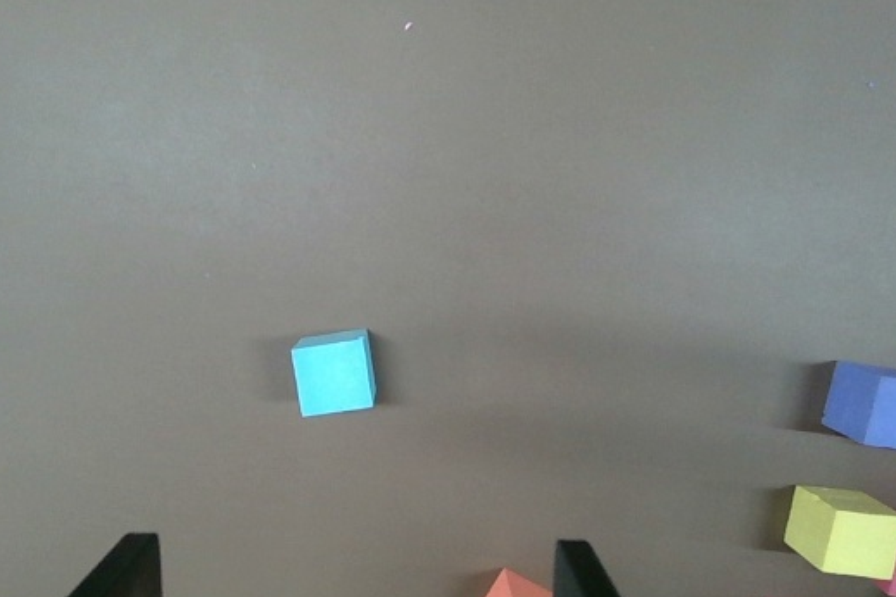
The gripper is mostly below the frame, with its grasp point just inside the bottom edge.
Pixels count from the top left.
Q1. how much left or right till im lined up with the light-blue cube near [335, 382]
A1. 1.8 in left

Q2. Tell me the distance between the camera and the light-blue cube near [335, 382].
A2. 22.2 in

